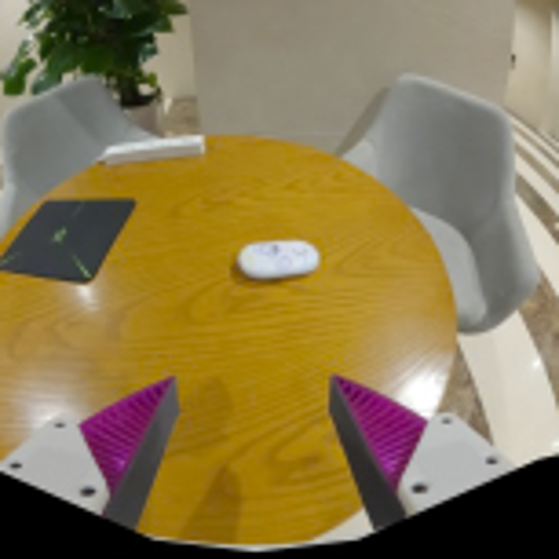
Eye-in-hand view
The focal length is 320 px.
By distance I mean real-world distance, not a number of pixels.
[INFO] Euclidean distance the point at [297, 166] to the point at [425, 129]: 26.1 inches.
[INFO] the point at [316, 202] camera range: 21.4 inches.
[INFO] the point at [246, 345] distance to camera: 14.3 inches.
[INFO] the point at [425, 129] depth estimate: 37.9 inches.
[INFO] estimated depth of the point at [356, 129]: 46.0 inches.
